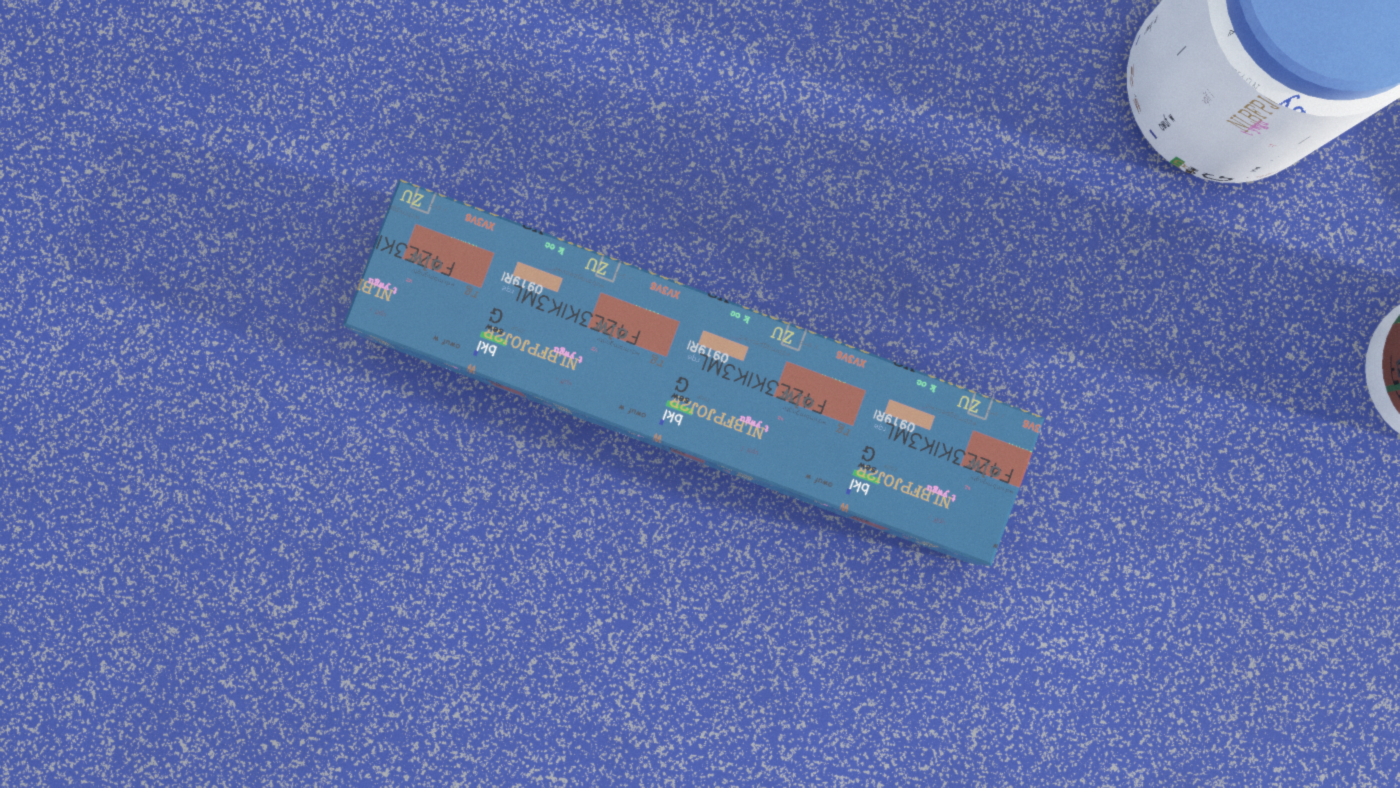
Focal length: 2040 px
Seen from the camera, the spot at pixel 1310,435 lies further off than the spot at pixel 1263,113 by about 8.4 centimetres.
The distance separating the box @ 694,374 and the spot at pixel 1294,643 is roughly 19.8 centimetres.
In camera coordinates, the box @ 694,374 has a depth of 57.2 centimetres.
